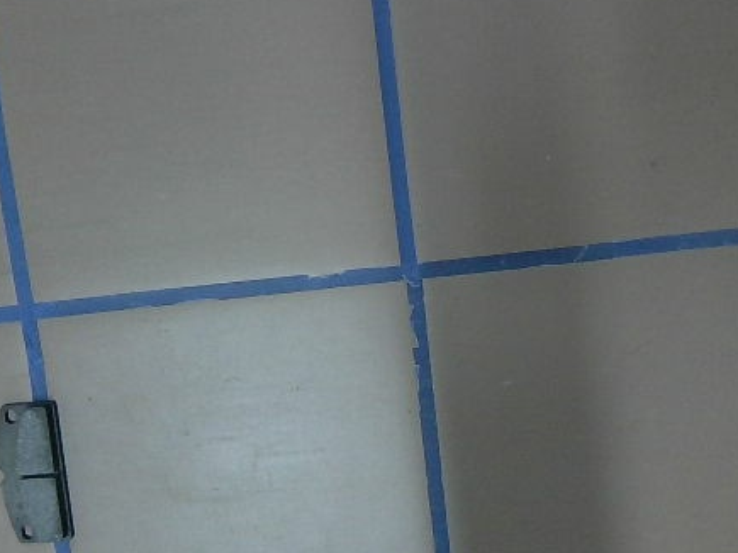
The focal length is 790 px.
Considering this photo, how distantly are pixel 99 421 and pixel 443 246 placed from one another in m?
0.24

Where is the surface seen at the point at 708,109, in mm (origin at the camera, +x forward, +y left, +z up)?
(464, -199, 98)

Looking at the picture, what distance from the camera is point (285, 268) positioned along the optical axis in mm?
485

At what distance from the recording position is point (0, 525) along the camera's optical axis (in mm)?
510

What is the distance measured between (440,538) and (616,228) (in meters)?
0.22

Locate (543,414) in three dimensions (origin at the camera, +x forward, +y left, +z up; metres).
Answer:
(0.490, -0.109, -0.086)

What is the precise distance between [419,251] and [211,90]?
0.16 m

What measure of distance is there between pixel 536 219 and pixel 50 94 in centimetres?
29.9

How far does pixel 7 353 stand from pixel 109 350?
2.52 inches

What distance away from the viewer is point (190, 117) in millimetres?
475

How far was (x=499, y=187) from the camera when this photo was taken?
18.66 inches

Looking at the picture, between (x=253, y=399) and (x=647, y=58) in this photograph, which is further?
(x=253, y=399)

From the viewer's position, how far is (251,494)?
1.649 ft

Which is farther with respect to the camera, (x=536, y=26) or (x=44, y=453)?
(x=44, y=453)

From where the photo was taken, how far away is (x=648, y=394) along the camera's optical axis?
48.8 centimetres

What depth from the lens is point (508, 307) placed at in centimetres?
48.2

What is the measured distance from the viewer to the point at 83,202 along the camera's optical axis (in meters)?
0.48

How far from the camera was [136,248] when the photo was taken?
0.49 m

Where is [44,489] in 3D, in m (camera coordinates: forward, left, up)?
(0.500, 0.205, -0.135)

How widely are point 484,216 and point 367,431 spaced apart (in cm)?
15.2
